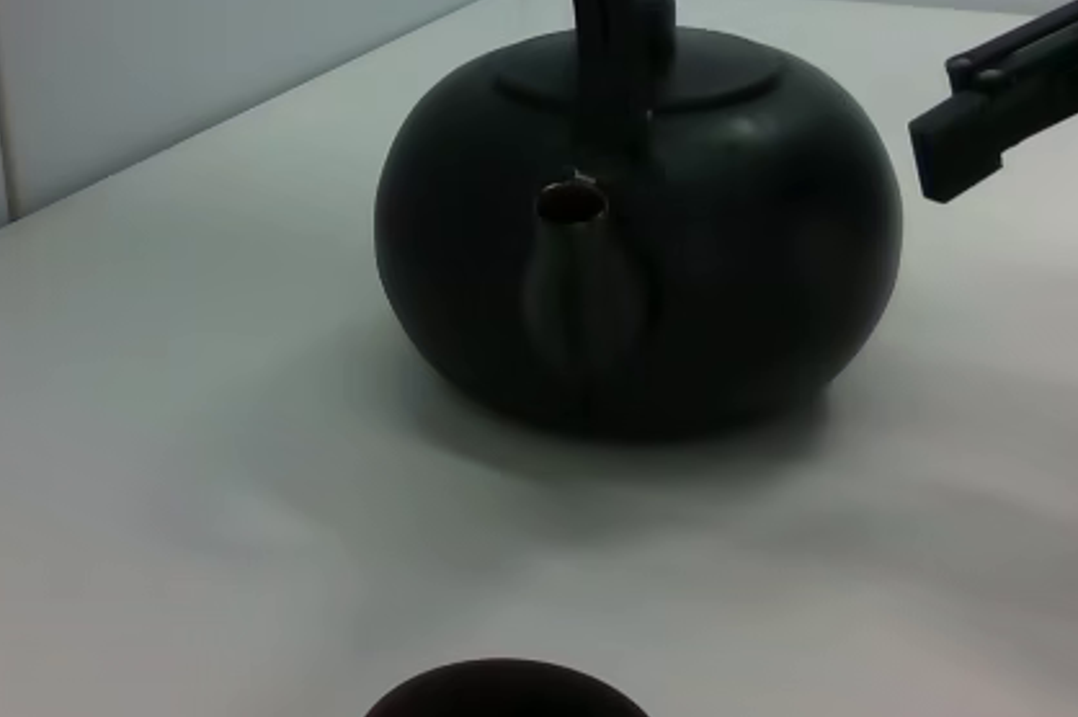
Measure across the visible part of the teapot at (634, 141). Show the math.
Actual span ≈ 11.4 cm
Edge pixels: (470, 62), (895, 266)
Span in pixels = √((895 - 470)² + (266 - 62)²) = 471 px
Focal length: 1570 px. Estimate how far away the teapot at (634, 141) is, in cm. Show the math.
Depth = focal length · actual span / span in pixels = 1570 · 11.4 / 471 = 38.0 cm
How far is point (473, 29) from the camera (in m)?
0.771
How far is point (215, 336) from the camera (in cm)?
46.5
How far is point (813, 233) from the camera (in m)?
0.356
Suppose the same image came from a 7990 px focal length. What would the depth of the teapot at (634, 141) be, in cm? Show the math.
Depth = focal length · actual span / span in pixels = 7990 · 11.4 / 471 = 193.4 cm
